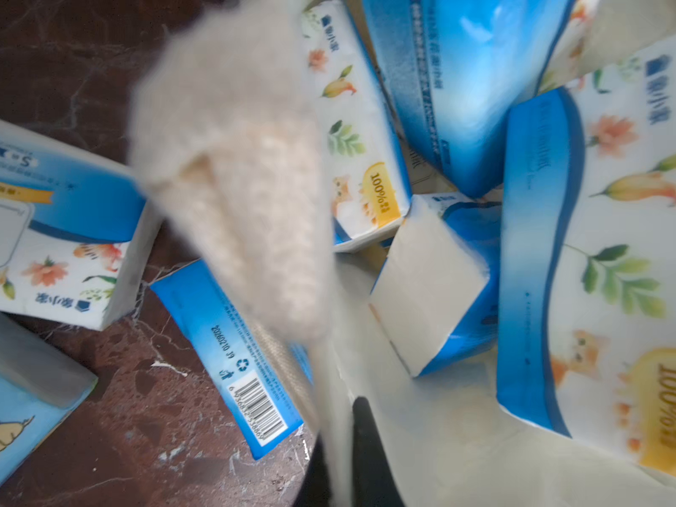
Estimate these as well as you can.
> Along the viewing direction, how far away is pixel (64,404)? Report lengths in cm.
17.9 cm
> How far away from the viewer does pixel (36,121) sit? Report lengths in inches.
8.6 in
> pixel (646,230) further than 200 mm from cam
no
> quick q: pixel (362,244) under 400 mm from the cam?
yes
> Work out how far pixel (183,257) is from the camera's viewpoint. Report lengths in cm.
24.6 cm
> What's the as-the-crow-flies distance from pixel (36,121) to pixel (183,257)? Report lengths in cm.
13.2 cm
